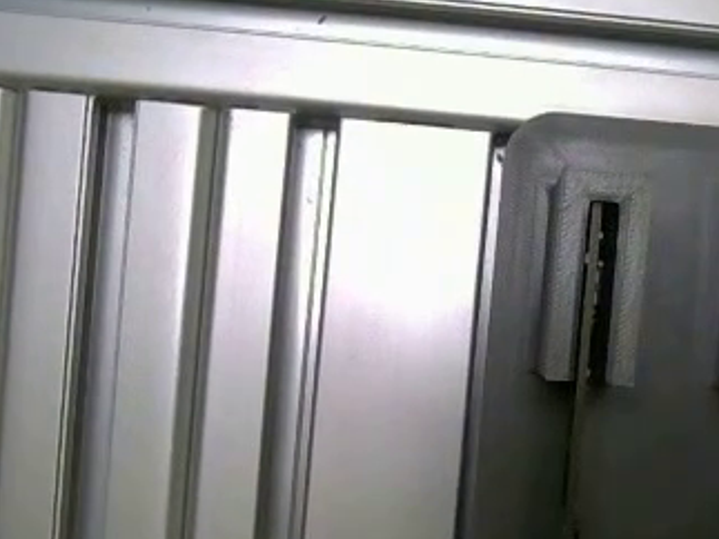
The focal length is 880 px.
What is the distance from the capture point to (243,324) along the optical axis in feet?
0.57

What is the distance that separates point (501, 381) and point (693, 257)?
43 millimetres

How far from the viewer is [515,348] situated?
16.2cm

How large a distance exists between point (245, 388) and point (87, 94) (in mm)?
65

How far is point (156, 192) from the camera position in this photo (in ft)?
0.58

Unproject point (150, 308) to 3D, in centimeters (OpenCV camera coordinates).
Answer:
(-4.0, 0.8, 17.6)

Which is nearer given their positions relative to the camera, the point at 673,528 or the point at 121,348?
the point at 673,528

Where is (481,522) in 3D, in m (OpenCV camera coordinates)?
(0.023, 0.048, 0.161)

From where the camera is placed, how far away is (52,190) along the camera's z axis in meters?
0.18

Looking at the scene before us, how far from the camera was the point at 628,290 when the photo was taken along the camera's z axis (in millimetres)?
139

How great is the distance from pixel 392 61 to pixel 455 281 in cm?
4.4

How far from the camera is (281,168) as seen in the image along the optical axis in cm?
17.6

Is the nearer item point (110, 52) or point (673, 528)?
point (673, 528)

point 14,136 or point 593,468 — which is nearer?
point 593,468

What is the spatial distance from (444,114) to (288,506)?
0.08 metres

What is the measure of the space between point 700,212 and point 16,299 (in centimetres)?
13.2

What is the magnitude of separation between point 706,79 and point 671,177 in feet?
0.08

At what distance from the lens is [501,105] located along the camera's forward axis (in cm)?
17.1

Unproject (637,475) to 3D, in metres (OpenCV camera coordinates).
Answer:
(0.052, 0.038, 0.156)

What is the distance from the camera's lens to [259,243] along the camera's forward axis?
0.574 feet

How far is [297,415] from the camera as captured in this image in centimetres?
17.4
